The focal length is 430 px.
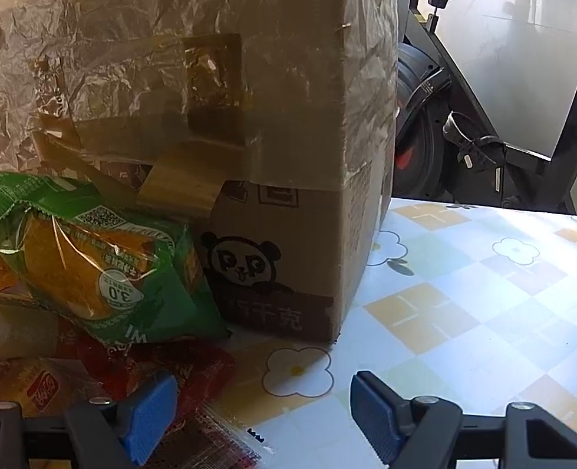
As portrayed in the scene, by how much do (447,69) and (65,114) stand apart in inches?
40.45

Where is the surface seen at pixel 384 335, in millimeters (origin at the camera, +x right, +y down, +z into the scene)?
(59, 61, 260)

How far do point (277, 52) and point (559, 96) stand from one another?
3.821ft

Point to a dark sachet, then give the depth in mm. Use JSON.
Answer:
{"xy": [200, 454], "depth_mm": 189}

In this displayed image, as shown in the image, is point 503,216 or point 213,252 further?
point 503,216

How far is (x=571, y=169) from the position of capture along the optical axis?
77.2 cm

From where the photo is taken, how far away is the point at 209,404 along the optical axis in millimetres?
217

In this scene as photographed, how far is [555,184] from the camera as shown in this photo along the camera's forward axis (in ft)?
2.67

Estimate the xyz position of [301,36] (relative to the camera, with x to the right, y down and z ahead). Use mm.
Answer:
(6, -83, 172)

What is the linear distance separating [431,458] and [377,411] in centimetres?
3.4

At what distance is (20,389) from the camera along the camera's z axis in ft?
0.57

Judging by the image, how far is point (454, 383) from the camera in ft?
0.73

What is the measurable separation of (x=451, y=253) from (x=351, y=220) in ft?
0.48

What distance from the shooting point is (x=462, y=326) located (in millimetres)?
262

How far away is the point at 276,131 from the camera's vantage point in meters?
0.20

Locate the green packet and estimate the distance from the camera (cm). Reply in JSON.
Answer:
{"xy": [111, 266], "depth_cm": 15.9}

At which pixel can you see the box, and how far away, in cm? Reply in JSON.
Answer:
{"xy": [181, 77], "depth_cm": 19.8}

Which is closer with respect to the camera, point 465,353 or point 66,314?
point 66,314

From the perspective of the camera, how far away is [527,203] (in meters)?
0.89

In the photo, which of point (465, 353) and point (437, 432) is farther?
point (465, 353)

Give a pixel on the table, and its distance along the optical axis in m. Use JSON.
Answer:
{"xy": [528, 318], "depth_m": 0.263}
